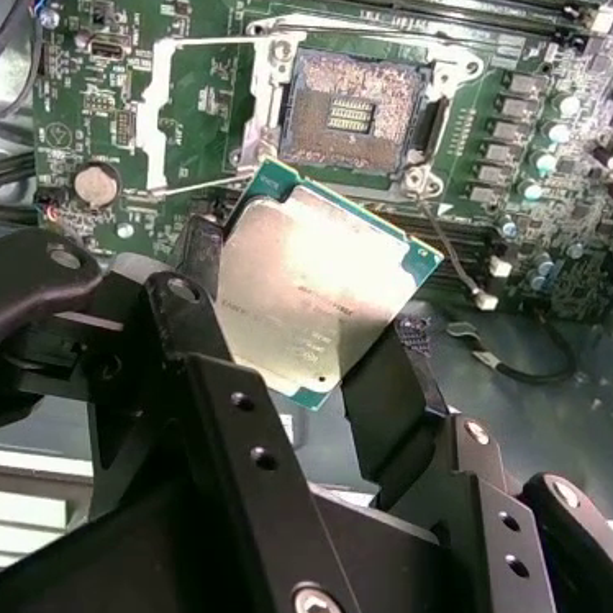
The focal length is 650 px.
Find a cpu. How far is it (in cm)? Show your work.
Position in the image: (323, 297)
Endpoints: (222, 243), (379, 334)
Size in pixels = √((379 − 222)² + (334 − 243)²) = 181 px
Actual size ≈ 4.2 cm
Depth = focal length × actual size ÷ size in pixels = 650 × 4.2 ÷ 181 = 15.1 cm
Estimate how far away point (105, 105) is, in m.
0.293
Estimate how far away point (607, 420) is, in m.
0.287
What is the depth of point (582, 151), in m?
0.300
